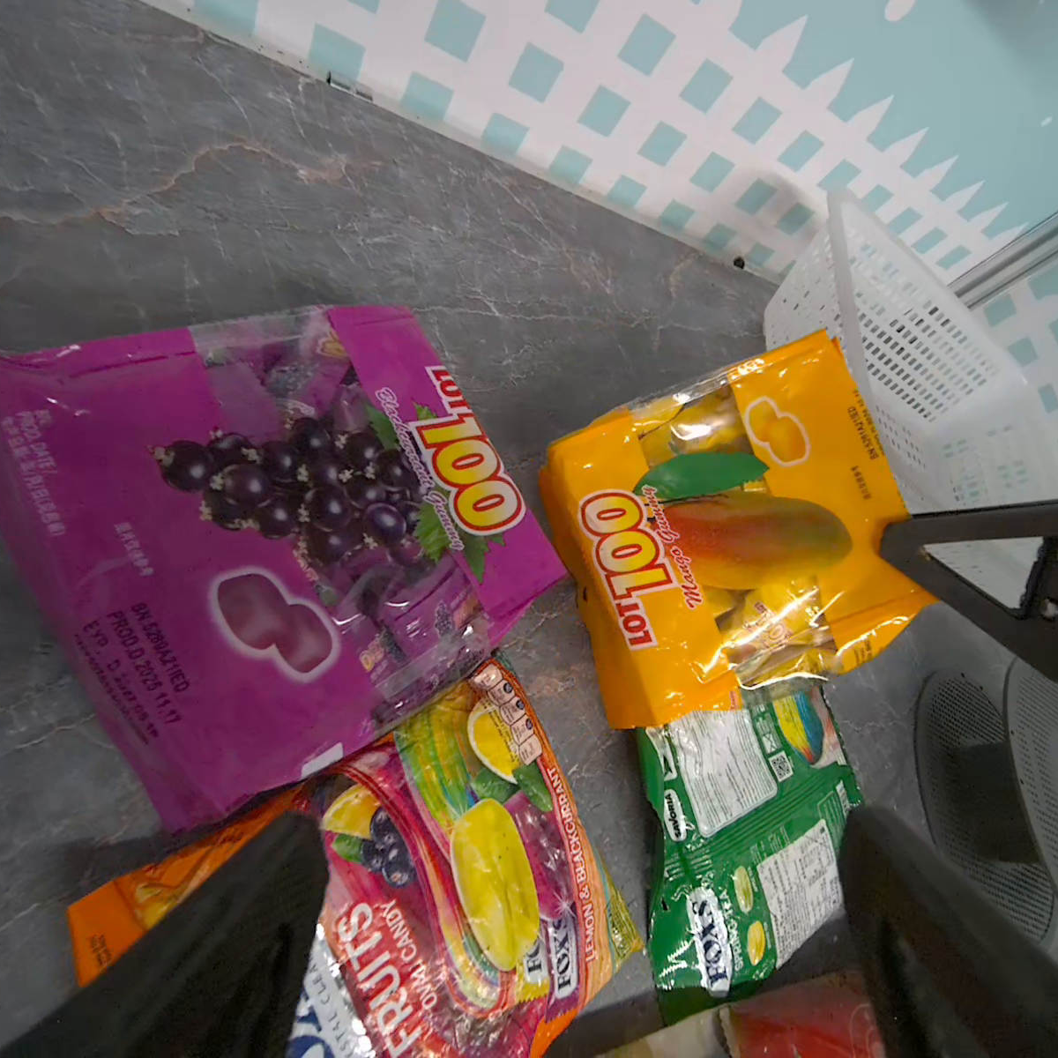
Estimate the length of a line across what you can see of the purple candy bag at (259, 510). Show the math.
Physical size ≈ 13.5 cm
Edges: (164, 332), (379, 732)
Apparent size = √((379 − 164)² + (732 − 332)²) = 454 px
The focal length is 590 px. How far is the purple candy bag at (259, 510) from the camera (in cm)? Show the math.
Depth = focal length × physical size ÷ apparent size = 590 × 13.5 ÷ 454 = 17.5 cm
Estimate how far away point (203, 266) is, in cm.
26.5
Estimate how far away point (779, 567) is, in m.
0.27
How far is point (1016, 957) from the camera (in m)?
0.07
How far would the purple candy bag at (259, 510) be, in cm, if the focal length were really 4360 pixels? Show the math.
Depth = focal length × physical size ÷ apparent size = 4360 × 13.5 ÷ 454 = 129.6 cm
